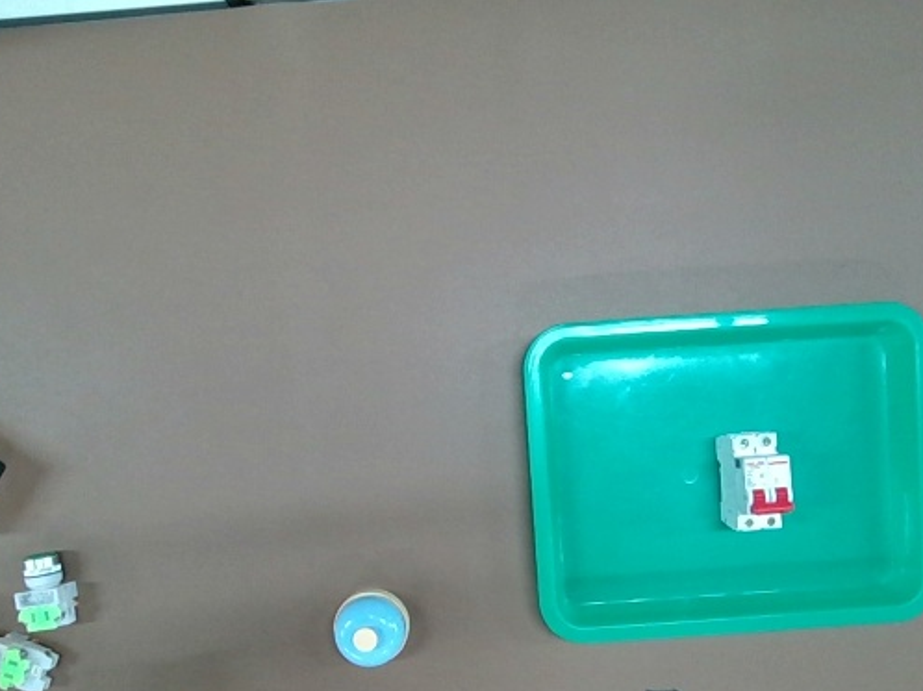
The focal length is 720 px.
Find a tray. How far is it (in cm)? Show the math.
Pixel: (631, 401)
Opposite edges: (724, 313), (745, 631)
Apparent size = sqrt((745 - 724)^2 + (631 - 313)^2) = 319 px
Actual size ≈ 26.3 cm
Depth = focal length * actual size / apparent size = 720 * 26.3 / 319 = 59.4 cm
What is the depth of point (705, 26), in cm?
59.3
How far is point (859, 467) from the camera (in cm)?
61.3
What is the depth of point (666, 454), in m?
0.614
